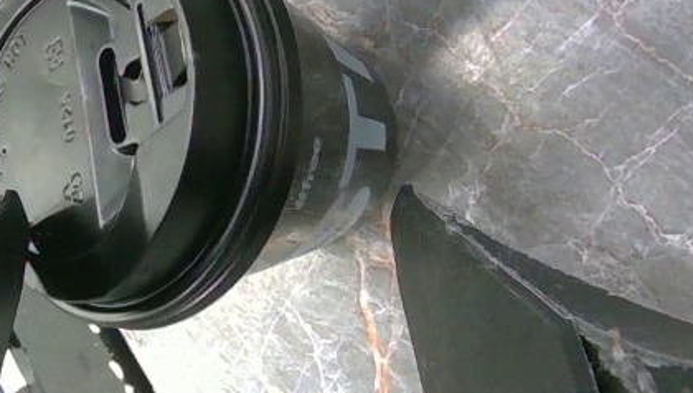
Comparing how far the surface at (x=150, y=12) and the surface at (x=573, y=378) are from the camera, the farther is the surface at (x=150, y=12).
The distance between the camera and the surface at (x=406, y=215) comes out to 14.5 cm.
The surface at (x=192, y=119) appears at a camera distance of 12.2 cm.
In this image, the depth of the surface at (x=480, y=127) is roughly 21.5 cm.
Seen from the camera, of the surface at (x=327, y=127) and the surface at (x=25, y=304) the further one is the surface at (x=25, y=304).
